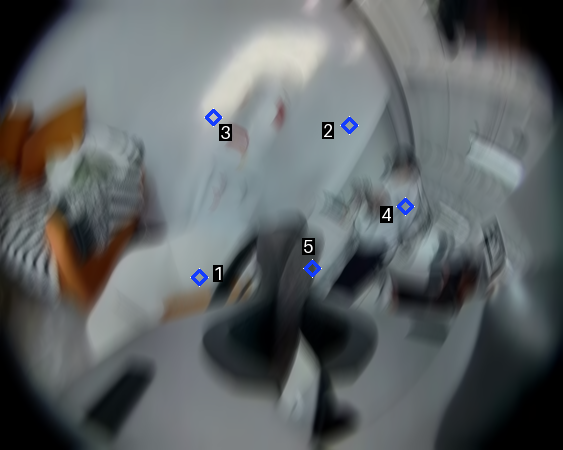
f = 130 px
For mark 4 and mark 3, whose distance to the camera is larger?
mark 4
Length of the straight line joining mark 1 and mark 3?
83.4 cm
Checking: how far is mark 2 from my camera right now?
100.5 cm
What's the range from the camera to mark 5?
7.7 cm
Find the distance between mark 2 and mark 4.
89.7 cm
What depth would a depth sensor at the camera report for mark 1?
44.1 cm
